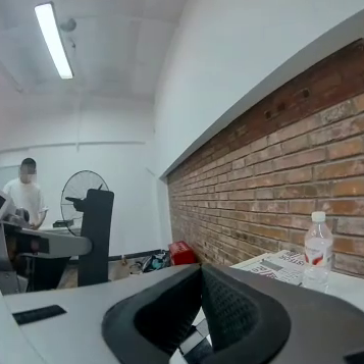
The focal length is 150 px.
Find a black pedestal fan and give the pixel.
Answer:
[85,185]

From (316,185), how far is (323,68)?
408mm

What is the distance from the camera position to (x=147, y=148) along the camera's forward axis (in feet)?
9.583

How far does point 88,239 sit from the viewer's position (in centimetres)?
21.0

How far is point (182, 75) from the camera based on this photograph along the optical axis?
129.6 centimetres

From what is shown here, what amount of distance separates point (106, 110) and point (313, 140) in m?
3.280

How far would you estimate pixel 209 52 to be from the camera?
780 millimetres

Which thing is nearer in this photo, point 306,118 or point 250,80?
point 306,118

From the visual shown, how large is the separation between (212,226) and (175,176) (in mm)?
1191

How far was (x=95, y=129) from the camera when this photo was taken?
2.673 meters

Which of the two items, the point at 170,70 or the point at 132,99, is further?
the point at 132,99

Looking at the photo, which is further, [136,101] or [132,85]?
[136,101]

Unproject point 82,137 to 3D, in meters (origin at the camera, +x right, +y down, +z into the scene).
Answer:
(-1.850, -0.827, 2.593)

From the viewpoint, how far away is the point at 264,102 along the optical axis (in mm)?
608

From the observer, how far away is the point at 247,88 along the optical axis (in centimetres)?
52.3

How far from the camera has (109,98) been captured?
9.159 ft

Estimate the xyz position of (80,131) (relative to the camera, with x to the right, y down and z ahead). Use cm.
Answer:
(-188.6, -94.6, 259.2)

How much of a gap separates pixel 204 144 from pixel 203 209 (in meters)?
0.559
